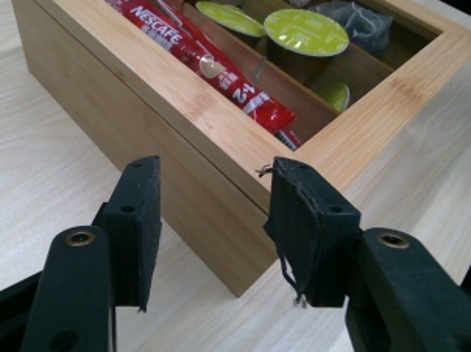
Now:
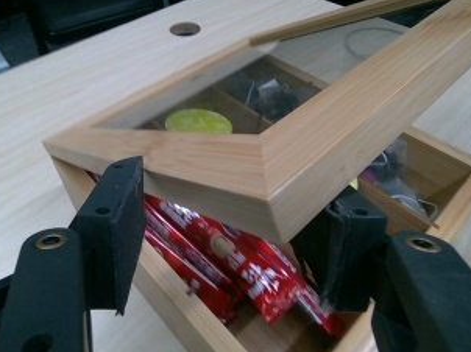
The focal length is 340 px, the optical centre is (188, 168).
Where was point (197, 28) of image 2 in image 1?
out of view
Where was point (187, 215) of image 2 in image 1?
[174, 37]
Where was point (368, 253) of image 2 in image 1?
on the gripper
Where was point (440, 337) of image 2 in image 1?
on the gripper
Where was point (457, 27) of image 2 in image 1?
out of view
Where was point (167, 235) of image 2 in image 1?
hidden
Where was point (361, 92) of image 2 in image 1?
out of view
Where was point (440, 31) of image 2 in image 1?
out of view
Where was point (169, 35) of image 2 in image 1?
out of view
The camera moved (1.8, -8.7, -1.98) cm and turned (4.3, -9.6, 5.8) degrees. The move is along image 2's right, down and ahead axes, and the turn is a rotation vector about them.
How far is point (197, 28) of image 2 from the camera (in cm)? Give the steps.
In image 1: out of view, so can't triangulate
Depth by eye ~ 54.0 cm
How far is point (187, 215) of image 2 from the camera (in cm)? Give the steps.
In image 1: (174, 37)
Lens distortion: small
Without the rotation = (174, 37) rotated by (-4.3, 9.6, -5.8) degrees = (219, 64)
Parallax in y = 64 - 215 = -151 px
Pixels from centre = 64 - 168 = -104 px
Depth = (focal length * move down - pixels from centre * move ahead) / parallax = (340 * (-8.7) - (-104) * (-1.98)) / (-151) = (-2958 - 205.92) / (-151) = -3163.92 / (-151) = 21.0 cm
